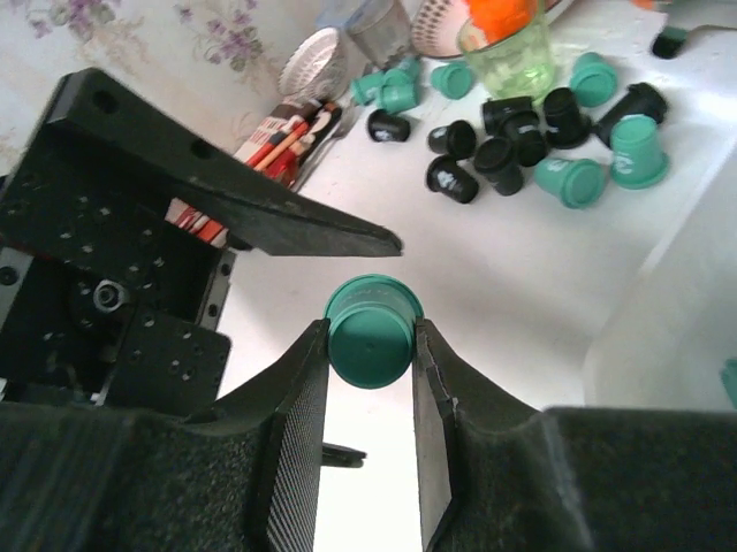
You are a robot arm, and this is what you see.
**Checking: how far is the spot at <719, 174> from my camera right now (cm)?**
22.5 centimetres

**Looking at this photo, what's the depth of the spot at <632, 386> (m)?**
0.236 metres

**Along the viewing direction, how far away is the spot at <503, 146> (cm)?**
34.9 centimetres

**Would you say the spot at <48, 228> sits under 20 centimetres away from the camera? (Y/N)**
Y

